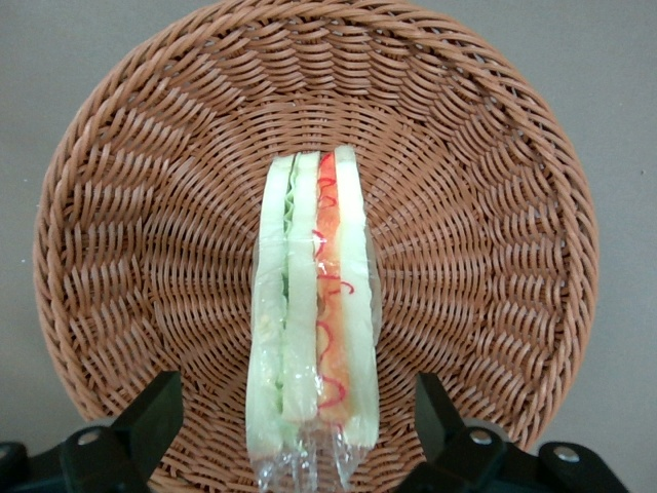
lateral gap to the basket at (492, 153) - Right by 10 centimeters
TCP to the basket at (492, 153) along tool axis - 7 centimeters
